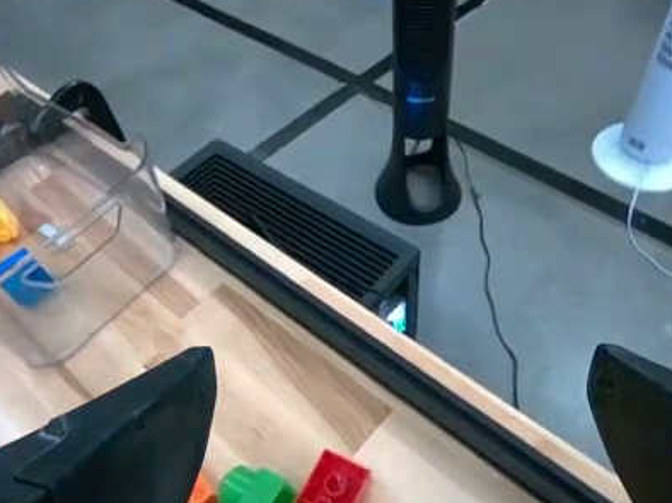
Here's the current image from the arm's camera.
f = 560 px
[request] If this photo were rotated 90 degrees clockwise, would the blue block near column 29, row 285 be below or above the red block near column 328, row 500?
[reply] above
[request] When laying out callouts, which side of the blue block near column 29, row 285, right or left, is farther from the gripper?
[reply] left
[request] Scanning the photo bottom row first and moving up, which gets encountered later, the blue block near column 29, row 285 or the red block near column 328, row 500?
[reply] the blue block
